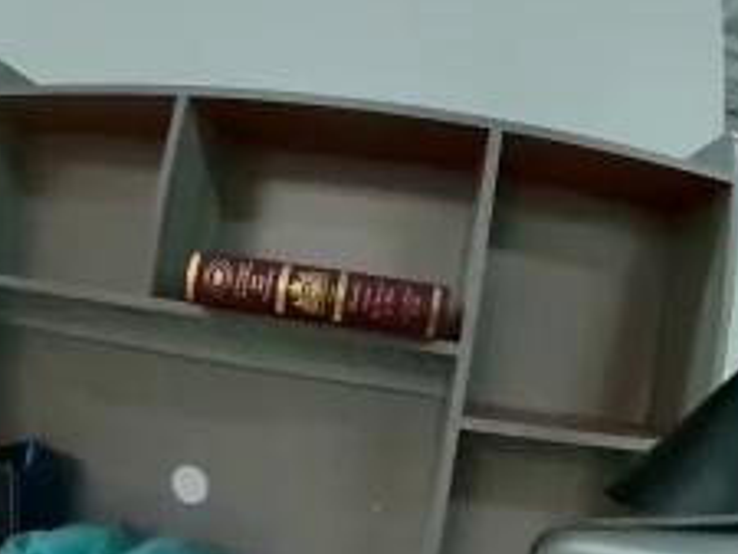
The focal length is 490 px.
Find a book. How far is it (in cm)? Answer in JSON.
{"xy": [319, 293], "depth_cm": 39.1}
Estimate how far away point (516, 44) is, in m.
0.575
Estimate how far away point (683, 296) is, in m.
0.515
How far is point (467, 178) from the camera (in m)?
0.564
